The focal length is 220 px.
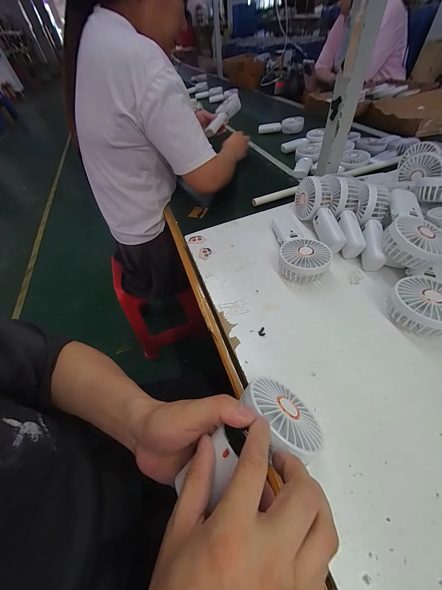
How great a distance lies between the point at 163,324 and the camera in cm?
132.0

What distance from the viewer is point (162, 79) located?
440mm

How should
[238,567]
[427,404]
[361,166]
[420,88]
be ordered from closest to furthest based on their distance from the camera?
[238,567]
[427,404]
[361,166]
[420,88]

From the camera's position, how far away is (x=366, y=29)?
362 millimetres

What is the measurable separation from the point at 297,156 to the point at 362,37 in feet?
1.266

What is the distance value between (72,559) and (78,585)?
0.076 ft

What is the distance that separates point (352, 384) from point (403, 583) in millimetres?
164

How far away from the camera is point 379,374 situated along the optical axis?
12.16 inches

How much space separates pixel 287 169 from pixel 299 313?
0.581m

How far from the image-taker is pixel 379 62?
1325mm

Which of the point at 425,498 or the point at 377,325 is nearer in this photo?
the point at 425,498

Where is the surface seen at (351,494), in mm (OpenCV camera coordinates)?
(133, 202, 240)

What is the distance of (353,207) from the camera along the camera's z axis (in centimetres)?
45.5

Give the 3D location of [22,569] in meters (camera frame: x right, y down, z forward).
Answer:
(-0.182, 0.249, 0.207)

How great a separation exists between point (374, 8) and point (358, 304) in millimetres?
468

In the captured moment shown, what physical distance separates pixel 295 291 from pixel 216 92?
6.144ft

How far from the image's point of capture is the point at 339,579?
20.8cm

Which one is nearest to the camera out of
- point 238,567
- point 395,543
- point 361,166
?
point 238,567

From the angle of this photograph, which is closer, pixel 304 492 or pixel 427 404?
pixel 304 492

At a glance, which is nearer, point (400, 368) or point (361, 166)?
point (400, 368)

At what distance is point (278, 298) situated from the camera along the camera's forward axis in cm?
39.2

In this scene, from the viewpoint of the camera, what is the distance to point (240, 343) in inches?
13.67

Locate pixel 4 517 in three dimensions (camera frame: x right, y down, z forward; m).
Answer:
(-0.196, 0.200, 0.203)
